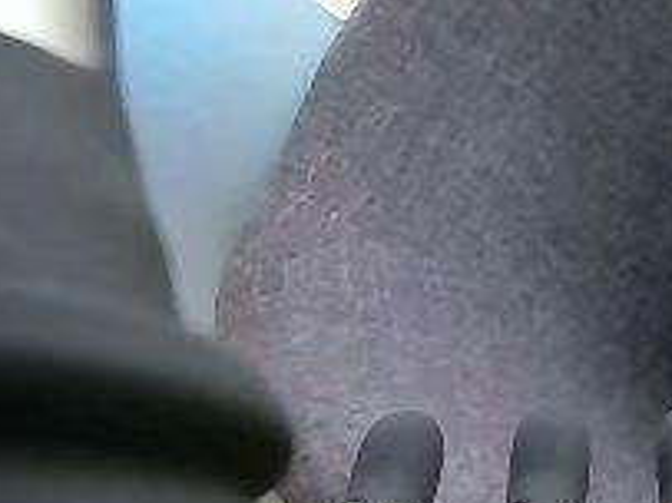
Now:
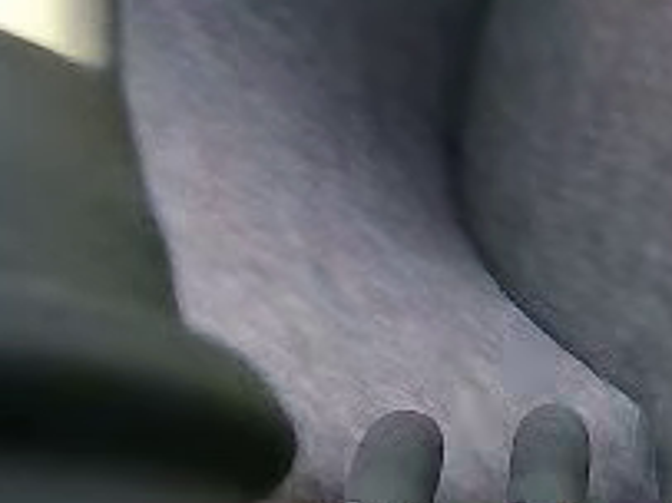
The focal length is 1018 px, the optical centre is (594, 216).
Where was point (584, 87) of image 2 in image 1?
out of view
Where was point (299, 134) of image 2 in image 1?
[571, 356]
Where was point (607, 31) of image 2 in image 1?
out of view
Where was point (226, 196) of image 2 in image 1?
[510, 399]
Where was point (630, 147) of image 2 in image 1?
out of view
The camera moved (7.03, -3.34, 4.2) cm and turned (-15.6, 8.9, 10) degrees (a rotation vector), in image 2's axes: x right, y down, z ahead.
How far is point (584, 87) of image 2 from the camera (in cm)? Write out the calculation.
Same point in image 1: out of view, so can't triangulate
Depth by eye: about 64.3 cm
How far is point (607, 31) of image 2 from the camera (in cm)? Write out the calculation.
Same point in image 1: out of view, so can't triangulate
Depth by eye: about 63.7 cm
